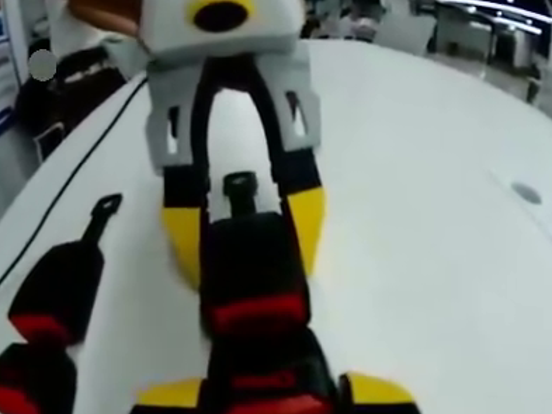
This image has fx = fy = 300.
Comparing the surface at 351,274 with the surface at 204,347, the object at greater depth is the surface at 351,274.
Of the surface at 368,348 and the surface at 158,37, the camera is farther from the surface at 368,348.
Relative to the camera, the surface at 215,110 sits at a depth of 435 mm.
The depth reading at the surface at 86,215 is 237 mm.
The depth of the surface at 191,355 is 130 mm.
